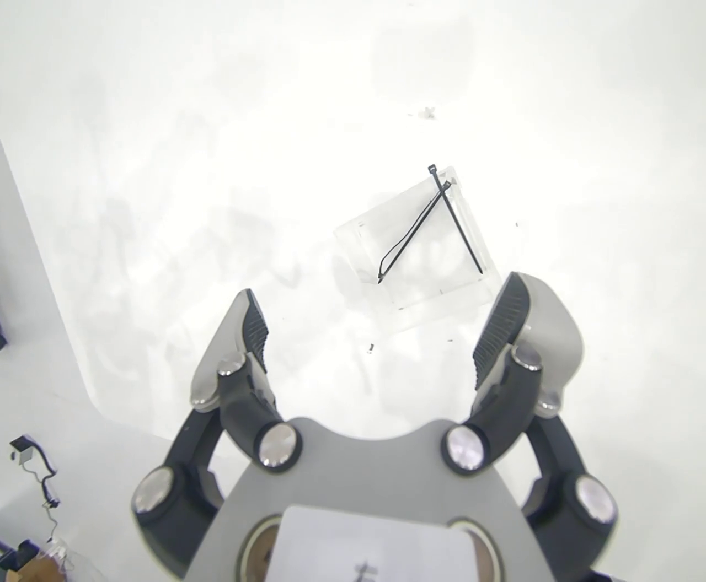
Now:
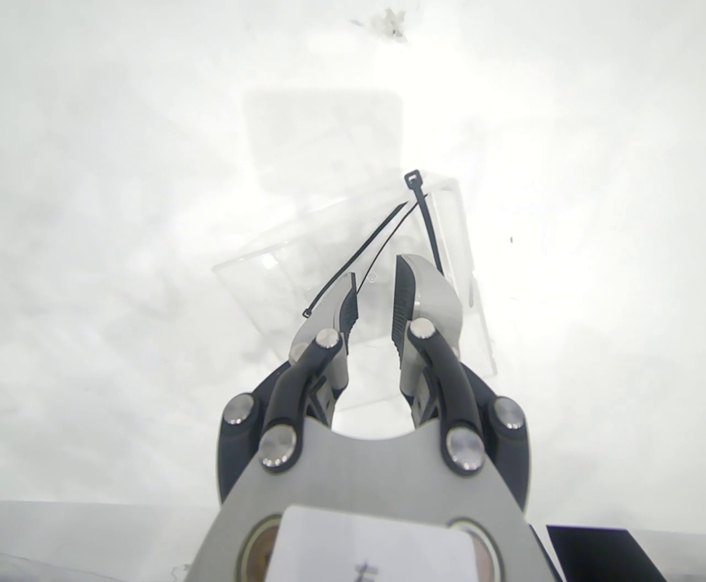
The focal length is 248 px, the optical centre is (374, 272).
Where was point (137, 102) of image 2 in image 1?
[303, 163]
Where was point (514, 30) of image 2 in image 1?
[495, 105]
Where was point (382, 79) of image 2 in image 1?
[423, 138]
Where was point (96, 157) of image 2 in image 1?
[279, 191]
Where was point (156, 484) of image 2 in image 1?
hidden
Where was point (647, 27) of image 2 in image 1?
[581, 88]
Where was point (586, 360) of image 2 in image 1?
[611, 331]
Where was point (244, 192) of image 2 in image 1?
[346, 203]
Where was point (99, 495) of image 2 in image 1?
hidden
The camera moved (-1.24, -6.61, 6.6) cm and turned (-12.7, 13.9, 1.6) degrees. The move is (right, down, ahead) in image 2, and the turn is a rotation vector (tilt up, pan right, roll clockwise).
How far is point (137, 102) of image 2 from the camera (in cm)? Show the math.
In image 1: (303, 163)
Lens distortion: small
With the camera's turn undone = (303, 163) rotated by (12.7, -13.9, -1.6) degrees = (209, 73)
Parallax in x = 209 - 137 = 72 px
Pixels from centre = 209 - 374 = -165 px
Depth = (focal length · move right - pixels from centre · move ahead) / parallax = (248 · (-1.24) - (-165) · 6.6) / 72 = (-307.52 - (-1089)) / 72 = 781.48 / 72 = 10.9 cm
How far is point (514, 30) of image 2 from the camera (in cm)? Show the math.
In image 1: (495, 105)
Lens distortion: small
With the camera's turn undone = (495, 105) rotated by (12.7, -13.9, -1.6) degrees = (437, 28)
Parallax in x = 437 - 514 = -77 px
Pixels from centre = 437 - 374 = 63 px
Depth = (focal length · move right - pixels from centre · move ahead) / parallax = (248 · (-1.24) - 63 · 6.6) / (-77) = (-307.52 - 415.8) / (-77) = -723.32 / (-77) = 9.4 cm
